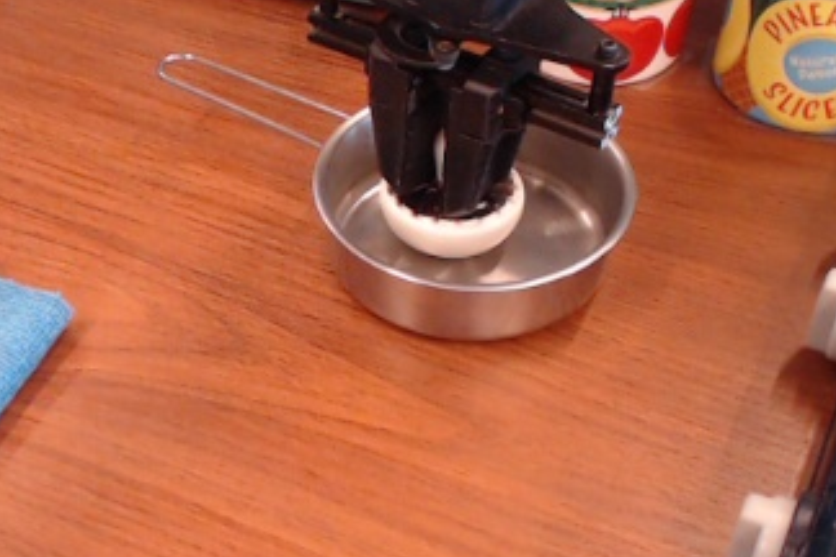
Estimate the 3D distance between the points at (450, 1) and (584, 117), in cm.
5.0
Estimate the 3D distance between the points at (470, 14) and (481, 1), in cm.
0.6
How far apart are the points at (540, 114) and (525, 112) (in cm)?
0.5
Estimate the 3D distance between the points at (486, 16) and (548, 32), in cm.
1.8
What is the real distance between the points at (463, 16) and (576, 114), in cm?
4.2
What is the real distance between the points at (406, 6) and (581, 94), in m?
0.06
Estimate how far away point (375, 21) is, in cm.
47.6
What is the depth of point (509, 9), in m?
0.44
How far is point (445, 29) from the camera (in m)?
0.44
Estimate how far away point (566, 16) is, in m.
0.44
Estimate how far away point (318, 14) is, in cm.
48.0
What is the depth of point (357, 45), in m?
0.48
